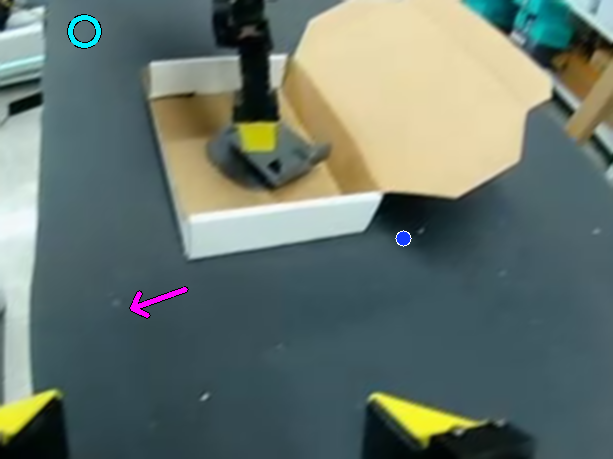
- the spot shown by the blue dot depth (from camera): 13.7 inches
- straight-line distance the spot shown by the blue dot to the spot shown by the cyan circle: 18.5 inches
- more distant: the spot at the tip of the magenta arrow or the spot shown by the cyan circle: the spot shown by the cyan circle
